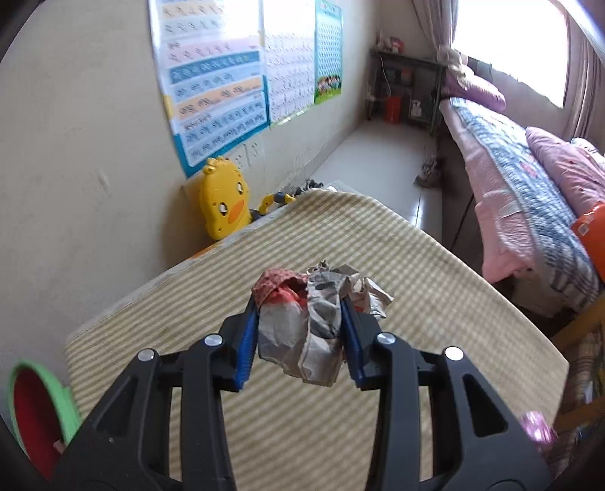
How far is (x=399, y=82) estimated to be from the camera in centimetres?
173.3

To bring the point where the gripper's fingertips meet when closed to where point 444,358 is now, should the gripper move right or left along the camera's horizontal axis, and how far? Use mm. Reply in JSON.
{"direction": "right", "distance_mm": 52}

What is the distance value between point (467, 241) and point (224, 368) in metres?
0.688

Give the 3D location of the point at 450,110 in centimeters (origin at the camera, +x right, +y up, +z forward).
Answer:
(97.2, 82.5, 111.2)

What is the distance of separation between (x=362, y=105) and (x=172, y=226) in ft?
6.126

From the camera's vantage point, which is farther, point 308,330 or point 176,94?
point 176,94

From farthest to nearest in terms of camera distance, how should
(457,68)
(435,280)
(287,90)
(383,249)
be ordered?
(457,68) → (287,90) → (383,249) → (435,280)

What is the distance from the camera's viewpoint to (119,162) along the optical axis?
13.52 inches

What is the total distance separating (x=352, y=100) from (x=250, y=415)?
181.3 centimetres

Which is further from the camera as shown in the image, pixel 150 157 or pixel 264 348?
pixel 150 157

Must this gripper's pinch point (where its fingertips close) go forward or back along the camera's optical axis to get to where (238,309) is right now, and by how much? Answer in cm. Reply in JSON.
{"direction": "forward", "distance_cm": 10.8}

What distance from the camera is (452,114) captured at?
41.18 inches

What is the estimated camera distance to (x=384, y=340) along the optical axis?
7.6 cm

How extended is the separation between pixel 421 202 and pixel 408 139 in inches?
35.21

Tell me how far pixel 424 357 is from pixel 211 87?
0.651 meters

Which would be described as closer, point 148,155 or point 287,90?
point 148,155

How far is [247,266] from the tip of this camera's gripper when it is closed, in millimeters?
160

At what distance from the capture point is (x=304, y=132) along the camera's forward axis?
1.023 meters

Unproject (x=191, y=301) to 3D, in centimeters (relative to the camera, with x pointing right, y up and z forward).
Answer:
(-12.6, -7.4, 24.3)

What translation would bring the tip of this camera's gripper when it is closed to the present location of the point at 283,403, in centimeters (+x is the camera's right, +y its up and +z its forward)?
(-1.5, -11.4, 4.0)

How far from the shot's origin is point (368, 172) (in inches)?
50.14

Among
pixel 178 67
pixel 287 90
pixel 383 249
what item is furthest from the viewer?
pixel 287 90

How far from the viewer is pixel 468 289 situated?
0.784ft

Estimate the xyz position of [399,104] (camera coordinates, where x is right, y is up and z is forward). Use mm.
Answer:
(936, 1253, 1789)

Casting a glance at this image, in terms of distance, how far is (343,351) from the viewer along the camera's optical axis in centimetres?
9.0

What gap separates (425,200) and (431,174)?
0.695 ft

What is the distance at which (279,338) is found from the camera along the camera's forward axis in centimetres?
8.9
